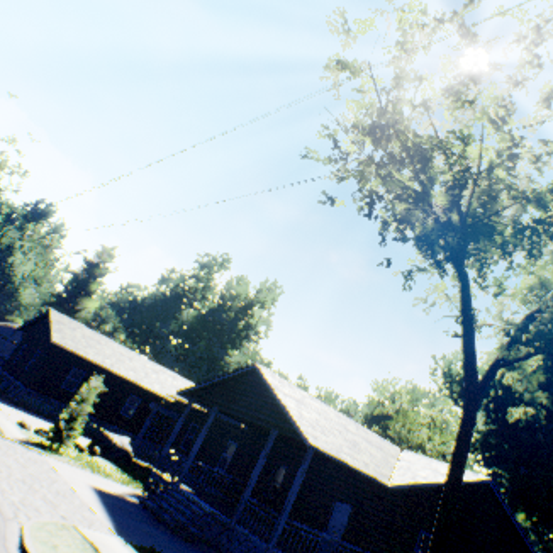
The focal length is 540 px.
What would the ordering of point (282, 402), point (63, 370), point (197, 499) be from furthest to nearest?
point (63, 370) → point (197, 499) → point (282, 402)

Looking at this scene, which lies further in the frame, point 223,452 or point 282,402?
point 223,452

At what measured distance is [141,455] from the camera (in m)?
46.6

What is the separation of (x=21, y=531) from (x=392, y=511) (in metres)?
14.1

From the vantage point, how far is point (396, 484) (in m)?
21.9

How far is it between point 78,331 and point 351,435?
2940 centimetres

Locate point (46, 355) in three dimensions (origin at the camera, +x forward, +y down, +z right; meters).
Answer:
(43.43, 5.31, -16.07)

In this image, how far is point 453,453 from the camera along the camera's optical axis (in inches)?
606

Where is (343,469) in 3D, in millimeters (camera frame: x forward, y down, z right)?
(25663, 8516, 3324)

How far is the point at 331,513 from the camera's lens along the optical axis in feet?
82.0

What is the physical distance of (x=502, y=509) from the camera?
86.8ft

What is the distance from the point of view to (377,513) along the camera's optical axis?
23048mm

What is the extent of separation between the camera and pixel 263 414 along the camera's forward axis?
23690 millimetres

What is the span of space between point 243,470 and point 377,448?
847cm

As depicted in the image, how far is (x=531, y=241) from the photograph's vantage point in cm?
1323

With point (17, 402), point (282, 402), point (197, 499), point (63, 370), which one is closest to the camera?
point (282, 402)

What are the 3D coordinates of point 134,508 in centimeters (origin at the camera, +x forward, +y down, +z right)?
(2310, 860, -505)

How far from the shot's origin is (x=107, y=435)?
114 ft

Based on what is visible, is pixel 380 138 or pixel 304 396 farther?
pixel 304 396

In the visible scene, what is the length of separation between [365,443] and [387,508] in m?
3.11

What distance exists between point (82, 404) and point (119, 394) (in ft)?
57.2

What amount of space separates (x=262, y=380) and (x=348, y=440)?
178 inches

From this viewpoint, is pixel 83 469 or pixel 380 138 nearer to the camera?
pixel 380 138
